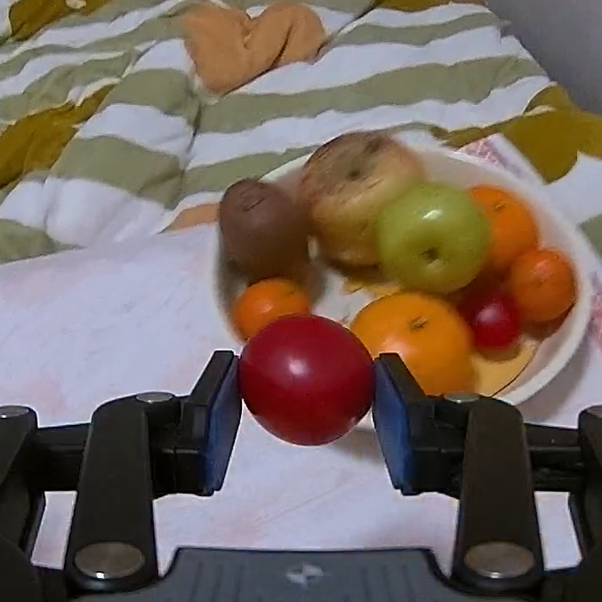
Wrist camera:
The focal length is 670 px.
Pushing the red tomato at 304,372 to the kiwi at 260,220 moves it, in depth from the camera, farther
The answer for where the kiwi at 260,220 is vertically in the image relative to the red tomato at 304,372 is up.
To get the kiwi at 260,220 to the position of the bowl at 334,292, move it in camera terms 4 cm to the right, 4 cm down and 4 cm forward.
